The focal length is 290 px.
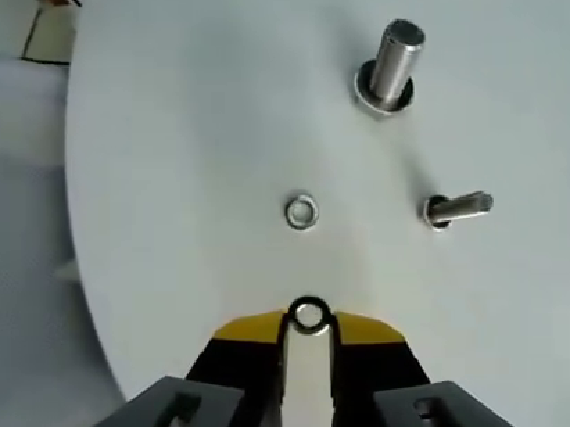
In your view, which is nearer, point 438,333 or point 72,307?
point 438,333

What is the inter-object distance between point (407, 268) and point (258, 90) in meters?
0.138

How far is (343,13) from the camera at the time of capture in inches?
6.72

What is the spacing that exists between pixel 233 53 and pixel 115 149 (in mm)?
107

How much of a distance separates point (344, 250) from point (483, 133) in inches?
4.57

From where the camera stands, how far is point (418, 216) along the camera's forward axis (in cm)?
15.3

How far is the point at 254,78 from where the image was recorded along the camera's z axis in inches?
6.81

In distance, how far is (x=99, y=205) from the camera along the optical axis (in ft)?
0.589

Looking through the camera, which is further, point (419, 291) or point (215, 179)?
point (215, 179)

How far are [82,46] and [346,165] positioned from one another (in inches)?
10.69

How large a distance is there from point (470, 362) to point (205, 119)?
0.228 m

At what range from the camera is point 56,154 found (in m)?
0.201

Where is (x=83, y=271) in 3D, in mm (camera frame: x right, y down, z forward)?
(-147, 45, 177)

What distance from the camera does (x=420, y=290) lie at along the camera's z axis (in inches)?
5.88

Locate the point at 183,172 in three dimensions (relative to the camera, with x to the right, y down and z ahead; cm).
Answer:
(-6.2, -2.4, 17.3)

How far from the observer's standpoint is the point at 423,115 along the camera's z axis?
0.157m

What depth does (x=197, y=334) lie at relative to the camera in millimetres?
163

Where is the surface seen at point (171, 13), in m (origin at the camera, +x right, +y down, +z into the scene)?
(-0.097, -0.163, 0.189)

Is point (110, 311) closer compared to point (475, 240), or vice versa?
point (475, 240)

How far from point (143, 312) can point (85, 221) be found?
0.080 metres

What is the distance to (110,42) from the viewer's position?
0.196m
